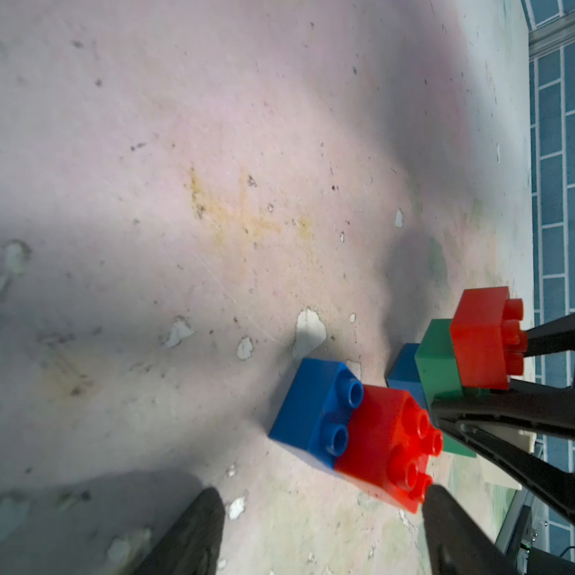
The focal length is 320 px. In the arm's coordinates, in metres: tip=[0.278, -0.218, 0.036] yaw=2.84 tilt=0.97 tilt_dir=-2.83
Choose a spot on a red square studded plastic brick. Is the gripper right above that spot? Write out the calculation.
Red square studded plastic brick: pixel (385, 442)
Where the gripper would land: (269, 467)
Offset right in the picture ≈ 0.020 m
Offset up in the picture ≈ 0.009 m
Picture right, in the arm's axes = (cos(yaw), sin(yaw)) = (cos(2.84), sin(2.84)) = (-0.955, 0.297)
Picture up, in the arm's axes = (-sin(yaw), cos(yaw)) = (-0.297, -0.955)
Move = offset right * picture right + offset up * picture up = 0.020 * (-0.955, 0.297) + 0.009 * (-0.297, -0.955) = (-0.022, -0.003) m
Goal = tip + move = (0.278, -0.218) + (-0.022, -0.003) = (0.256, -0.221) m
Length of the move = sqrt((-0.022)^2 + (-0.003)^2) = 0.022 m
Lined up (within 0.02 m)? 0.022 >= 0.02, so no
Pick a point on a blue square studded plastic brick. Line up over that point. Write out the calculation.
Blue square studded plastic brick: pixel (313, 408)
Where the gripper would land: (269, 467)
Offset right in the picture ≈ 0.008 m
Offset up in the picture ≈ 0.019 m
Picture right, in the arm's axes = (cos(yaw), sin(yaw)) = (cos(2.84), sin(2.84)) = (-0.955, 0.297)
Picture up, in the arm's axes = (-sin(yaw), cos(yaw)) = (-0.297, -0.955)
Move = offset right * picture right + offset up * picture up = 0.008 * (-0.955, 0.297) + 0.019 * (-0.297, -0.955) = (-0.013, -0.016) m
Goal = tip + move = (0.278, -0.218) + (-0.013, -0.016) = (0.265, -0.234) m
Length of the move = sqrt((-0.013)^2 + (-0.016)^2) = 0.021 m
Lined up already (within 0.02 m)? 0.021 >= 0.02, so no
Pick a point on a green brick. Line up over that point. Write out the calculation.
Green brick: pixel (432, 348)
Where the gripper would land: (269, 467)
Offset right in the picture ≈ 0.081 m
Offset up in the picture ≈ 0.033 m
Picture right, in the arm's axes = (cos(yaw), sin(yaw)) = (cos(2.84), sin(2.84)) = (-0.955, 0.297)
Picture up, in the arm's axes = (-sin(yaw), cos(yaw)) = (-0.297, -0.955)
Move = offset right * picture right + offset up * picture up = 0.081 * (-0.955, 0.297) + 0.033 * (-0.297, -0.955) = (-0.087, -0.007) m
Goal = tip + move = (0.278, -0.218) + (-0.087, -0.007) = (0.191, -0.225) m
Length of the move = sqrt((-0.087)^2 + (-0.007)^2) = 0.087 m
Lined up already (within 0.02 m)? 0.087 >= 0.02, so no
